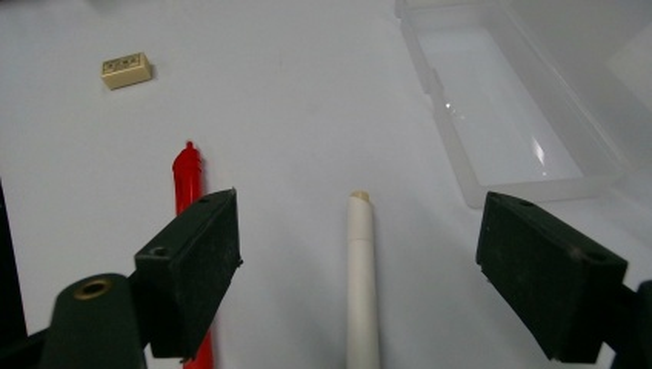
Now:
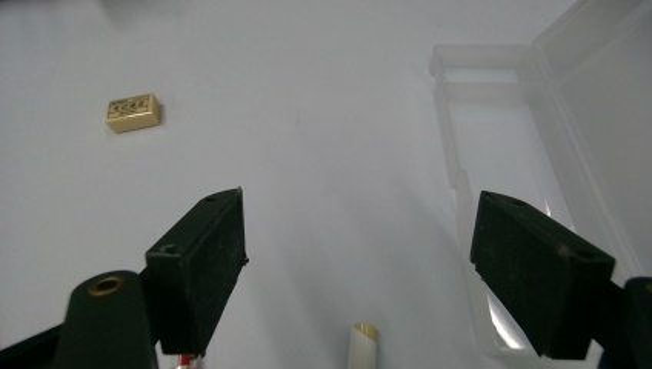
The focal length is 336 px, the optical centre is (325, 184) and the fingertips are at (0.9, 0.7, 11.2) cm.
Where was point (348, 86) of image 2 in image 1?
[323, 33]
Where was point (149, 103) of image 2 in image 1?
[141, 59]
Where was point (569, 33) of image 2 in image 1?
out of view
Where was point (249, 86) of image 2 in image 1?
[232, 42]
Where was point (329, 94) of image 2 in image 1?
[306, 40]
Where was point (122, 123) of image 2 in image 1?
[116, 80]
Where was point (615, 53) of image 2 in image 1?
out of view
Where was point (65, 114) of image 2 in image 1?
[60, 81]
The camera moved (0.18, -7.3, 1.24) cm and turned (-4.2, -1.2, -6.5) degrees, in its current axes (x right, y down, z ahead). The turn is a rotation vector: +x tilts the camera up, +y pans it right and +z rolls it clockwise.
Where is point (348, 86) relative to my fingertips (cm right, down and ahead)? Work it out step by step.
Match in image 1: (323, 33)
Lens distortion: small
Corrected for the turn = (323, 33) rotated by (4.2, 1.2, 6.5) degrees = (349, 3)
Parallax in y = 3 − 86 = -83 px
Pixels from centre = 3 − 184 = -181 px
Depth = (focal length × move down − pixels from centre × move ahead) ÷ parallax = (336 × (-7.3) − (-181) × 1.24) ÷ (-83) = (-2452.8 − (-224.44)) ÷ (-83) = -2228.36 ÷ (-83) = 26.8 cm
Right of the camera = (x − centre x) × depth ÷ focal length = (348 − 325) × 26.8 ÷ 336 = 1.8 cm
Down from the camera = (y − centre y) × depth ÷ focal length = (86 − 184) × 26.8 ÷ 336 = -7.8 cm
Offset = (right, down, depth) − fingertips = (1.8, -7.8, 26.8) − (0.9, 0.7, 11.2) = (0.9, -8.5, 15.6) cm
Is that point where the fingertips would close? no
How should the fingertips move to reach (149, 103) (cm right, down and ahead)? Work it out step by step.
Match in image 1: (141, 59)
Lens distortion: small
Corrected for the turn = (141, 59) rotated by (4.2, 1.2, 6.5) degrees = (161, 11)
Parallax in y = 11 − 103 = -92 px
Pixels from centre = 11 − 184 = -173 px
Depth = (focal length × move down − pixels from centre × move ahead) ÷ parallax = (336 × (-7.3) − (-173) × 1.24) ÷ (-92) = (-2452.8 − (-214.52)) ÷ (-92) = -2238.28 ÷ (-92) = 24.3 cm
Right of the camera = (x − centre x) × depth ÷ focal length = (149 − 325) × 24.3 ÷ 336 = -12.7 cm
Down from the camera = (y − centre y) × depth ÷ focal length = (103 − 184) × 24.3 ÷ 336 = -5.9 cm
Offset = (right, down, depth) − fingertips = (-12.7, -5.9, 24.3) − (0.9, 0.7, 11.2) = (-13.6, -6.6, 13.1) cm
Is that point where the fingertips would close? no
